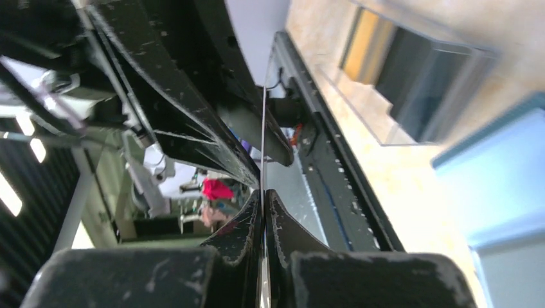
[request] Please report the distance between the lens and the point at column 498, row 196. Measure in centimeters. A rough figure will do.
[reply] 20cm
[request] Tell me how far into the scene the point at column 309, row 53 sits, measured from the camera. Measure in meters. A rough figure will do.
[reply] 0.56m
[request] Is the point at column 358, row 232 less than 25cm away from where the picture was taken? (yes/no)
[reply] no
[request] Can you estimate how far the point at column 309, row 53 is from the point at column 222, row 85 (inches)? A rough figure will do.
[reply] 17in
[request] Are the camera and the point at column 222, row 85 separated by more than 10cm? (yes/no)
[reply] yes
